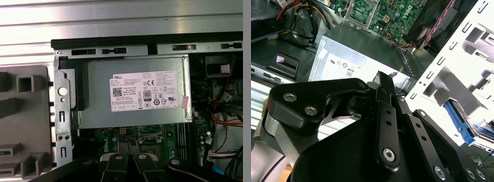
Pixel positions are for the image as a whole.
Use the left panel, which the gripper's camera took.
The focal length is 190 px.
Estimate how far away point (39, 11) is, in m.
0.375
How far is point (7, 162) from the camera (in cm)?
35.6
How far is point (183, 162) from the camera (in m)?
0.100
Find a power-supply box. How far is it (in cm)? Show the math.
Position in the image: (135, 91)
Opposite edges: (88, 94), (189, 88)
Span in the image = √((189 − 88)² + (94 − 88)²) = 101 px
Physical span ≈ 11.7 cm
Depth = focal length × physical span ÷ span in the image = 190 × 11.7 ÷ 101 = 22.0 cm
